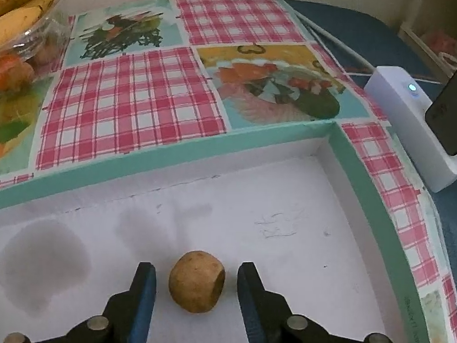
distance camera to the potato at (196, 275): 108 mm.
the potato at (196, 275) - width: 22 mm.
